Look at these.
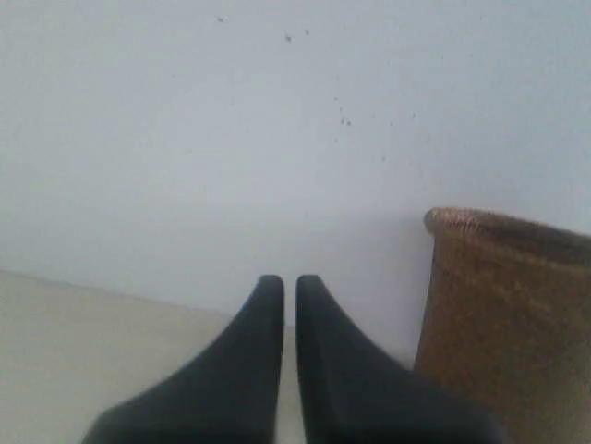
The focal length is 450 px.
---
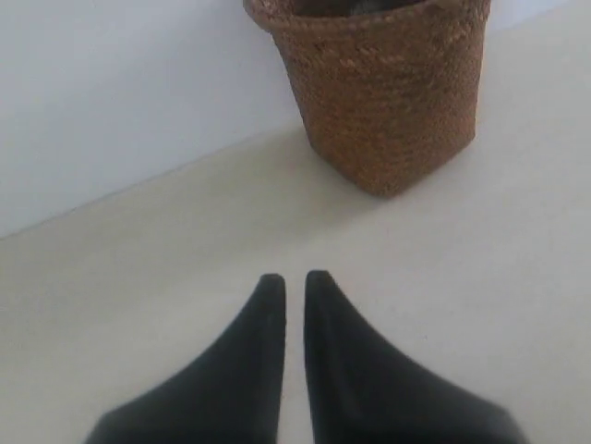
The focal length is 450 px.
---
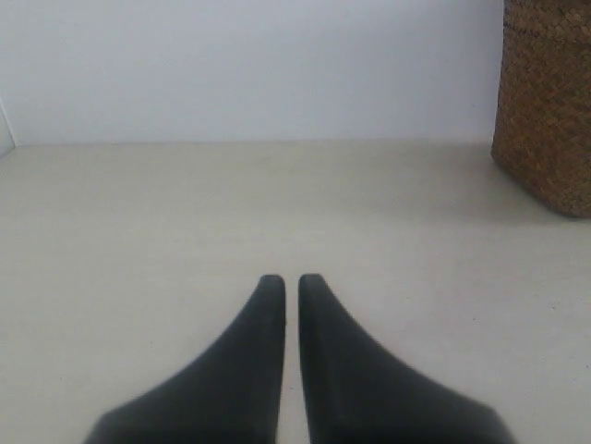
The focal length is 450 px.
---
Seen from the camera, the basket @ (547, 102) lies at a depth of four hundred thirty-nine millimetres.
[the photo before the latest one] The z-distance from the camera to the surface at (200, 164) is six hundred forty-five millimetres.
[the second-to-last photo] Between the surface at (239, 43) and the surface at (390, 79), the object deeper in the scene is the surface at (239, 43).
